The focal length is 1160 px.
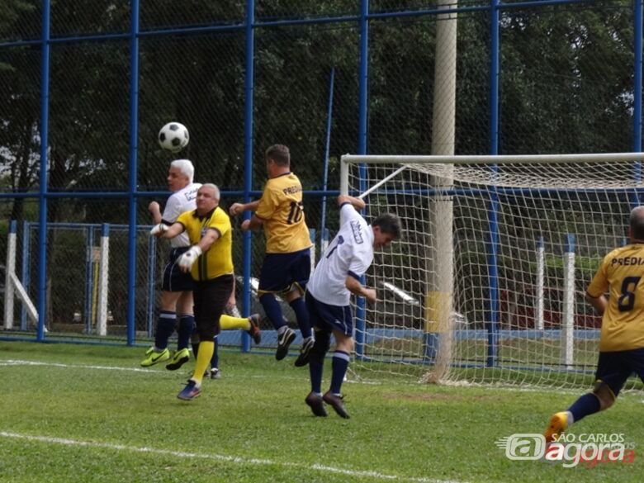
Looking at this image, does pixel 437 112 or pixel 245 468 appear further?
pixel 437 112

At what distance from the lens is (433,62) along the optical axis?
14852mm

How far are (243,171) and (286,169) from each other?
749 centimetres

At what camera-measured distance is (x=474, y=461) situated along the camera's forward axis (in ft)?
22.6

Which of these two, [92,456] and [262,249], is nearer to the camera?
[92,456]

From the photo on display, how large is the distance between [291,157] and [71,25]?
4548 millimetres

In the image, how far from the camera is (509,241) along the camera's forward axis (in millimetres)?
12922

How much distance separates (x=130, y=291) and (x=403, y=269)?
467cm

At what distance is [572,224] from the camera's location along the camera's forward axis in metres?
12.7

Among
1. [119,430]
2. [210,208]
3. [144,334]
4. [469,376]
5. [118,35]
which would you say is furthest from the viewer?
[144,334]

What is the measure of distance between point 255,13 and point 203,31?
2866 millimetres

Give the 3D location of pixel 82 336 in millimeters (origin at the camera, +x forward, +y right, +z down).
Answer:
(17125, -3555, 1407)

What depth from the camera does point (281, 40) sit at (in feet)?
54.9

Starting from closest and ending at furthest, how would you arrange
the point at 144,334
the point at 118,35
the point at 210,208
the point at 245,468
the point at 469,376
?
the point at 245,468
the point at 210,208
the point at 469,376
the point at 118,35
the point at 144,334

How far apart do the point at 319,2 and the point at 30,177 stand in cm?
746

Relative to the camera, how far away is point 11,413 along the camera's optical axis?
8820 mm

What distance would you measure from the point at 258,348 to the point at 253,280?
132 inches

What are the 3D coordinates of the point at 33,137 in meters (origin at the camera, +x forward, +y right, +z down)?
(21.27, -5.31, -1.91)

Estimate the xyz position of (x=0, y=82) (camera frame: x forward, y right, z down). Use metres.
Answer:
(19.83, -5.52, -2.73)

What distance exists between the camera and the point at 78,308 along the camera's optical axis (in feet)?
68.5

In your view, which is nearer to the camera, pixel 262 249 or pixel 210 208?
pixel 210 208

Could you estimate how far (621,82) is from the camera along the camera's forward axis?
13.6 m

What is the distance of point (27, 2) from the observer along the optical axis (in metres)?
20.8
